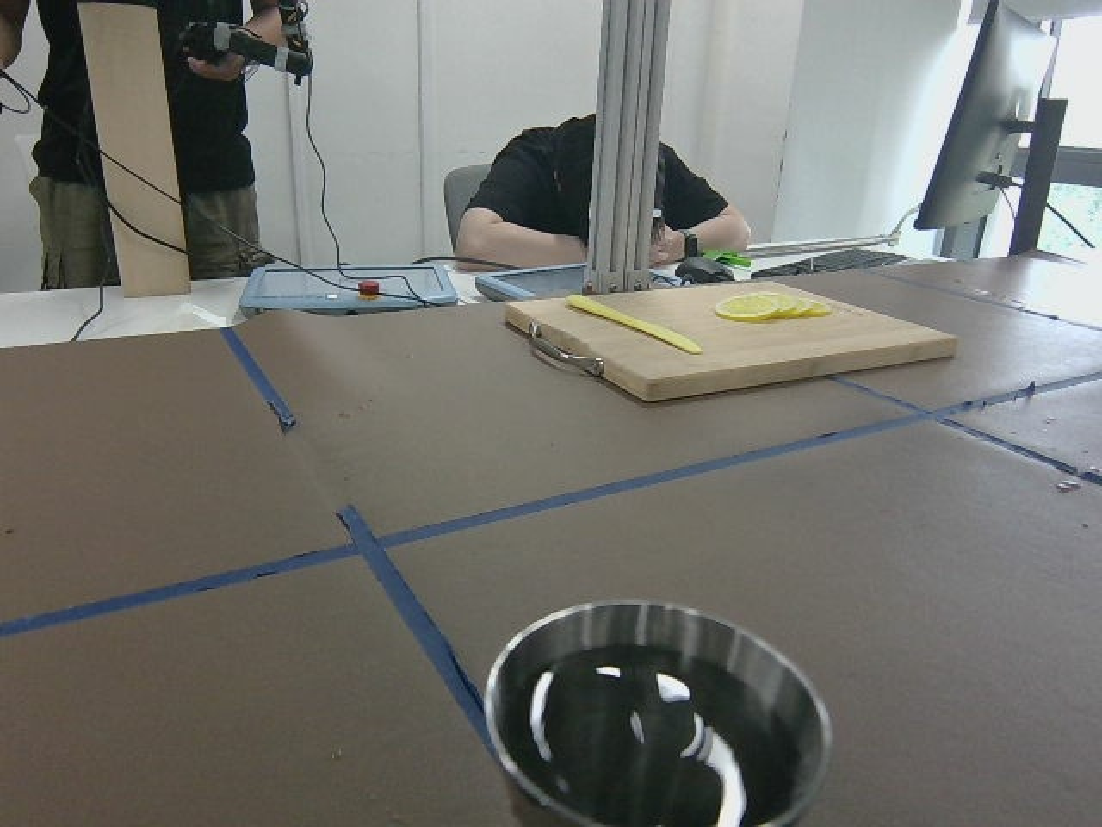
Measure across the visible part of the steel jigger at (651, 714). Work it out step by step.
True size ≈ 11.4 cm
Edge pixels: (484, 714), (827, 714)
Size in pixels = 827 − 484 = 343 px
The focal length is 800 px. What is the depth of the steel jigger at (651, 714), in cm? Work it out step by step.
Depth = focal length × true size ÷ size in pixels = 800 × 11.4 ÷ 343 = 26.6 cm
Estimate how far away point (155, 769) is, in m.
0.245
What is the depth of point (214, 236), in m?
1.542
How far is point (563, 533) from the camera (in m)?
0.389
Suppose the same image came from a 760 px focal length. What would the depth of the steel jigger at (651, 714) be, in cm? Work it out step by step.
Depth = focal length × true size ÷ size in pixels = 760 × 11.4 ÷ 343 = 25.3 cm
